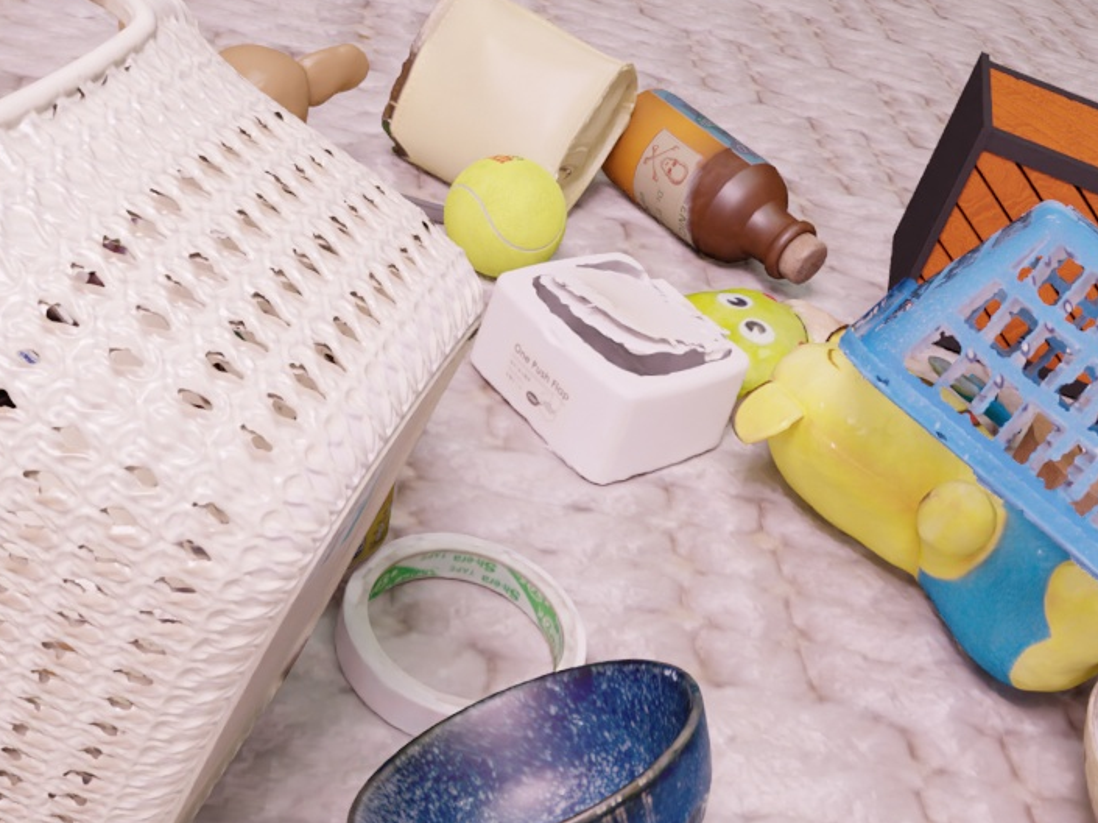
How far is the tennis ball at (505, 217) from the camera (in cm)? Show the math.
Opposite edges: (442, 217), (567, 217)
Actual size across the line of sight ≈ 6.6 cm
Size in the image = 567 − 442 = 125 px
Focal length ≈ 1430 px
Depth = focal length × actual size / size in the image = 1430 × 6.6 / 125 = 75.5 cm
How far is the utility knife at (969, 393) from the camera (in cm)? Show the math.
Opposite edges: (928, 355), (1008, 422)
Actual size across the line of sight ≈ 5.4 cm
Size in the image = √((1008 − 928)² + (422 − 355)²) = 104 px
Depth = focal length × actual size / size in the image = 1430 × 5.4 / 104 = 74.3 cm
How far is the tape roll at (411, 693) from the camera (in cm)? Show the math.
Opposite edges: (342, 672), (556, 582)
Actual size across the line of sight ≈ 8.7 cm
Size in the image = √((556 − 342)² + (672 − 582)²) = 232 px
Depth = focal length × actual size / size in the image = 1430 × 8.7 / 232 = 53.6 cm
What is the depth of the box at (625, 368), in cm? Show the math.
Opposite edges: (505, 273), (708, 450)
Actual size across the line of sight ≈ 12.8 cm
Size in the image = √((708 − 505)² + (450 − 273)²) = 269 px
Depth = focal length × actual size / size in the image = 1430 × 12.8 / 269 = 68.0 cm
